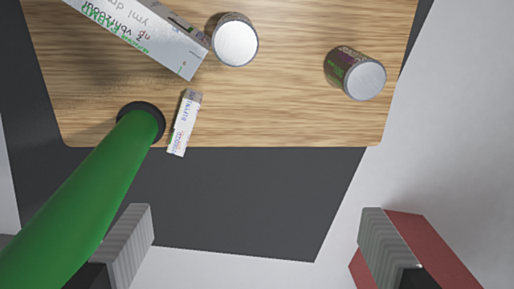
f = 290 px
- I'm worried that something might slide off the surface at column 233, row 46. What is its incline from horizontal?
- 0 deg
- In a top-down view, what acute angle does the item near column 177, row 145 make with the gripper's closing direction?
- 69 deg
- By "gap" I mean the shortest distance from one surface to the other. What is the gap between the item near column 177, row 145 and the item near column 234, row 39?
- 3.6in
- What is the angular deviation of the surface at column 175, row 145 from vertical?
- 90 deg
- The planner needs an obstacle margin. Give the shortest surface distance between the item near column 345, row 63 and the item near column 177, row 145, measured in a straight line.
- 9.1in
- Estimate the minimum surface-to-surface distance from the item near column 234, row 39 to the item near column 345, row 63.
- 5.4in
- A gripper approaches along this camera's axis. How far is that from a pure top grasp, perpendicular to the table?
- 28 deg
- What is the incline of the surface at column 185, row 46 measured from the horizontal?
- 0 deg
